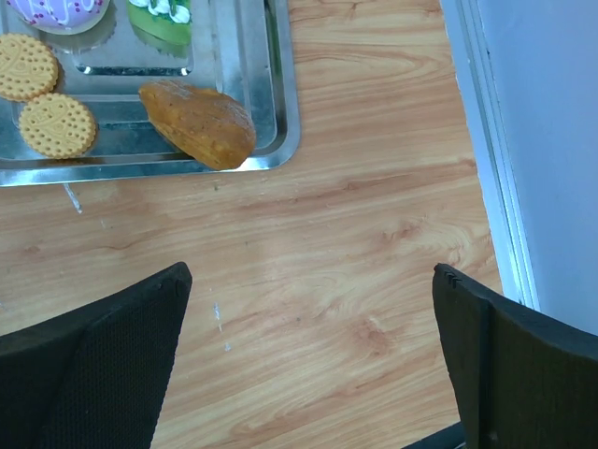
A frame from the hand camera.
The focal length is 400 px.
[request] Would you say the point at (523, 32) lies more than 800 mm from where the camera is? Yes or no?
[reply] no
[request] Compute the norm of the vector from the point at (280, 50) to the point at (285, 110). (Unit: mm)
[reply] 55
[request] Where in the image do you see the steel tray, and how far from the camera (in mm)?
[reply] (277, 104), 361 mm
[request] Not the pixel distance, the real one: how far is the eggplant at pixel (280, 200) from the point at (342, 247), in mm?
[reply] not in the image
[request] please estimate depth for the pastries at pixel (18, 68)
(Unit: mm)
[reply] 303
